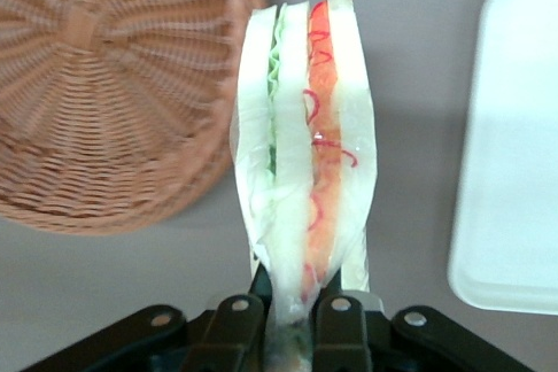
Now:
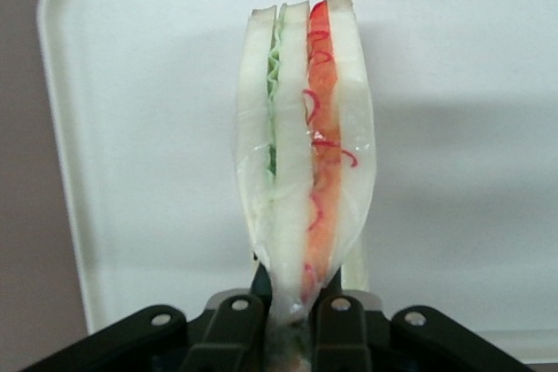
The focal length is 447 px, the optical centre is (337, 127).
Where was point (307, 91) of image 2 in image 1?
moved
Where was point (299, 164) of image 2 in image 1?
moved
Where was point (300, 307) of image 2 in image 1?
moved
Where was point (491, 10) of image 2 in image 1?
out of view
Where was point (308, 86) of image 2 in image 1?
moved
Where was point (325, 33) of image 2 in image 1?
moved
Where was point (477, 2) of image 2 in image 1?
out of view
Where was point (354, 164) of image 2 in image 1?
moved
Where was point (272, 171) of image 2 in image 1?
moved
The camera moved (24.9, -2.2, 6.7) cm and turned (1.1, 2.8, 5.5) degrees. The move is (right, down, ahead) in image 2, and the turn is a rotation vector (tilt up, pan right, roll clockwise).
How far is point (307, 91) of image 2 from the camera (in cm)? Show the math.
In image 1: it moved, so can't triangulate
Depth: about 16.7 cm
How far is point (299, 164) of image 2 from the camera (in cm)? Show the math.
In image 1: it moved, so can't triangulate
Depth: about 15.1 cm
